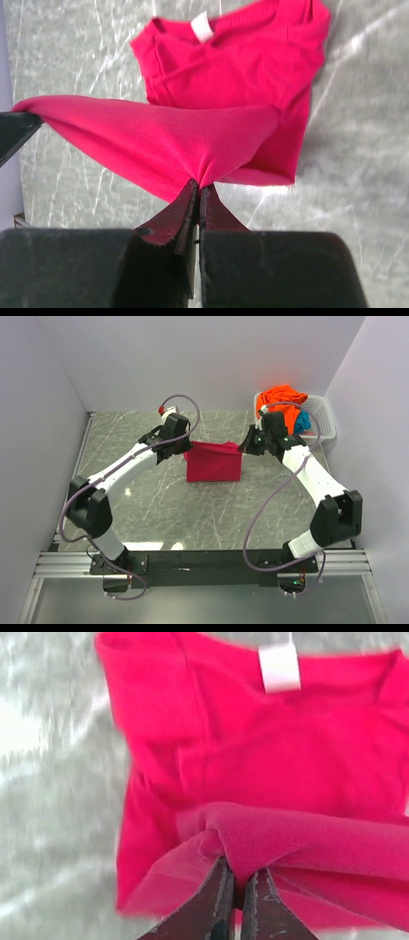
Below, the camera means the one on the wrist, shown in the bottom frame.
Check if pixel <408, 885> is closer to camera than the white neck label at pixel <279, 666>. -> Yes
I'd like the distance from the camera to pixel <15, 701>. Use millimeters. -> 294 mm
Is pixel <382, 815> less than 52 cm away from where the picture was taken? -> Yes
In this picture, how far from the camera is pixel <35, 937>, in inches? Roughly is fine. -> 12 in
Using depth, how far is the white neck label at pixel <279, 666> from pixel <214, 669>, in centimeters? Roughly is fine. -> 5 cm
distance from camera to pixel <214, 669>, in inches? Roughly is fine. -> 12 in
